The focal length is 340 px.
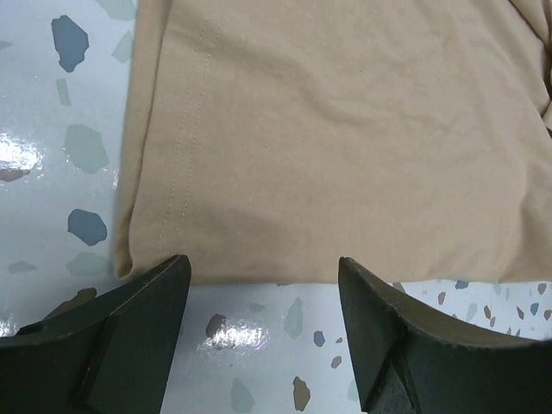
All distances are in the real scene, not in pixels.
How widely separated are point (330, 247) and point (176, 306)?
3.87 inches

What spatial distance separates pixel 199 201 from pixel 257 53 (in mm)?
85

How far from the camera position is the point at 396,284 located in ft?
0.748

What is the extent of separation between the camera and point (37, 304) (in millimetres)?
123

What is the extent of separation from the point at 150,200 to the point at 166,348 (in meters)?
0.062

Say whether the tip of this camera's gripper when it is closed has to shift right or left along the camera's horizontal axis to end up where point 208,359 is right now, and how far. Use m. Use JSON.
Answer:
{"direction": "left", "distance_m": 0.026}

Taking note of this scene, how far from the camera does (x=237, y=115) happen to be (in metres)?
0.170

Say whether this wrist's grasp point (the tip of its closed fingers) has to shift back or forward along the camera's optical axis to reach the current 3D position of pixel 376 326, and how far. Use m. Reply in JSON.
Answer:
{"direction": "back", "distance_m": 0.053}

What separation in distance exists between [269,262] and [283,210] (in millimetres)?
29

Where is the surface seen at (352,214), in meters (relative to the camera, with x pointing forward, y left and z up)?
(0.208, -0.044, -0.003)

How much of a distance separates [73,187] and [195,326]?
79 millimetres

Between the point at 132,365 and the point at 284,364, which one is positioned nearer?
the point at 132,365

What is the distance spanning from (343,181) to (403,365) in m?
0.141

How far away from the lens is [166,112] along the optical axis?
150 millimetres

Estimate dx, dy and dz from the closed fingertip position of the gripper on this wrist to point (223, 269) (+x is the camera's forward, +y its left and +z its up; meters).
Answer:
(0.014, 0.020, -0.004)

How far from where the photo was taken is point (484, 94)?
0.964ft

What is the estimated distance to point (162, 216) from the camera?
0.148 metres

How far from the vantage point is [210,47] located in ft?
0.530

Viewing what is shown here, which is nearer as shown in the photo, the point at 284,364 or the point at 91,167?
the point at 91,167

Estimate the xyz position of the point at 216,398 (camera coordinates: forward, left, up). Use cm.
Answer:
(15.8, 3.1, -8.9)

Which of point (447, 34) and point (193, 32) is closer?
point (193, 32)

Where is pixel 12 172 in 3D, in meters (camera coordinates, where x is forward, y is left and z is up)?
(0.121, 0.098, 0.013)

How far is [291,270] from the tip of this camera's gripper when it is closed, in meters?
0.038

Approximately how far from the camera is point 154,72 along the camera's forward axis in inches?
5.87

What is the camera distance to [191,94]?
0.514 ft

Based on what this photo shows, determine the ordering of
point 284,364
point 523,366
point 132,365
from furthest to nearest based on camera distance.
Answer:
point 284,364 > point 132,365 > point 523,366

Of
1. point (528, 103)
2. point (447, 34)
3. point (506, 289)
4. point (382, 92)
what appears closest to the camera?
point (382, 92)
